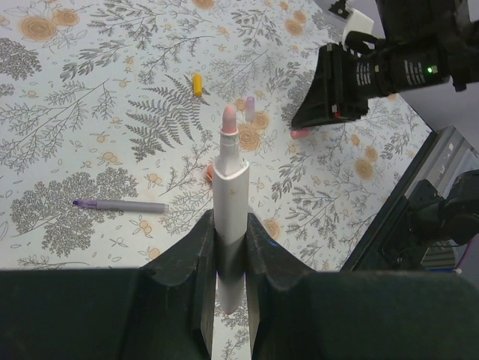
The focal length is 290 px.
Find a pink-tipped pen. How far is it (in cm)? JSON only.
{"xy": [230, 127], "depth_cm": 8.1}
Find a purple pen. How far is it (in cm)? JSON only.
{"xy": [137, 206], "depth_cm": 34.6}
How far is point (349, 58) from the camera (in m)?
0.38
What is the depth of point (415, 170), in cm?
55.5
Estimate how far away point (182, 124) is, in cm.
41.0
